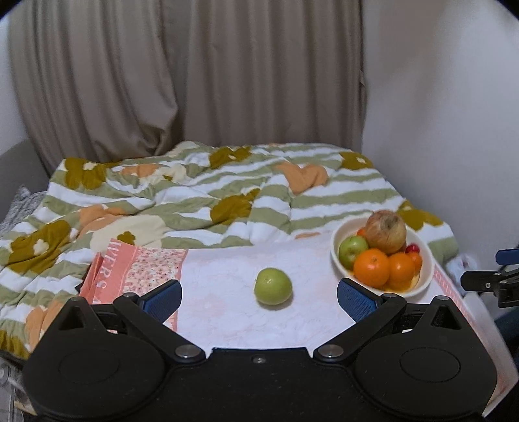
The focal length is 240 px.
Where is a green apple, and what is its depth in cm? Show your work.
Position in the image: (352, 246)
Opposite edges: (341, 263), (362, 236)
Apparent size = √((362 − 341)² + (263 − 236)²) = 34 px
True size ≈ 5.5 cm
Distance = focal length × true size ÷ apparent size = 240 × 5.5 ÷ 34 = 38.8 cm
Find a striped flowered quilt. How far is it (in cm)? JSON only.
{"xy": [199, 195], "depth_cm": 89.5}
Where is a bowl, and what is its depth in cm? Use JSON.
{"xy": [348, 227], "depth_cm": 44.3}
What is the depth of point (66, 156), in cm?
113.4
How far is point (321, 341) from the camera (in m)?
0.297
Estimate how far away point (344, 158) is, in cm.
112.4
